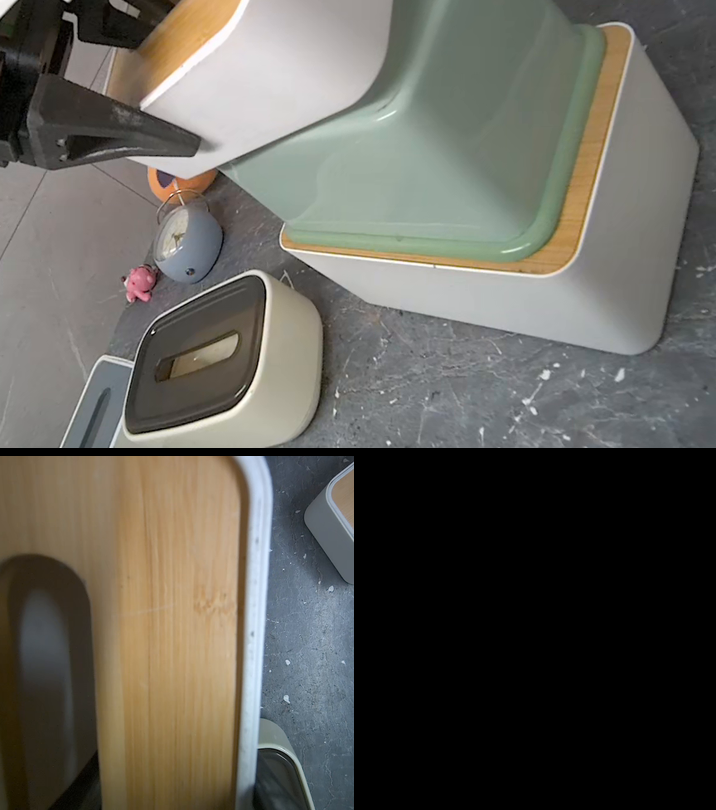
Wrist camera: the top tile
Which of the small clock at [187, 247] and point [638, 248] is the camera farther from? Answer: the small clock at [187, 247]
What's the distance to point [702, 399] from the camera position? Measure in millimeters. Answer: 300 mm
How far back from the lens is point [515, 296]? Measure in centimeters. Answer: 30.0 cm
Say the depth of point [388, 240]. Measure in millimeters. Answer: 332 mm
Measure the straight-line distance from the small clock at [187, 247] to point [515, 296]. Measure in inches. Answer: 16.7 in
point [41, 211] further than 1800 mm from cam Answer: no
